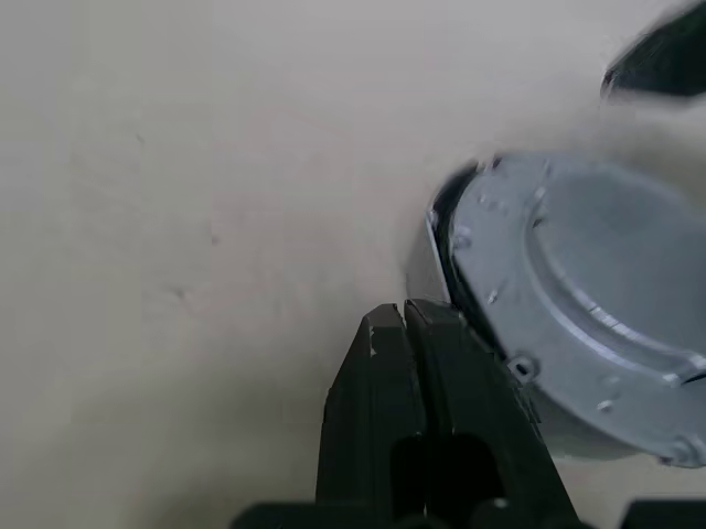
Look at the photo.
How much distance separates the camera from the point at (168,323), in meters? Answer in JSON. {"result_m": 0.113}
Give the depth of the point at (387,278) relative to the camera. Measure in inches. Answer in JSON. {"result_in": 5.3}
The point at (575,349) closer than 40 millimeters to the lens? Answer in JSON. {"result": false}
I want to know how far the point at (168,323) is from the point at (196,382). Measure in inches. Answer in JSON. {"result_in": 0.7}
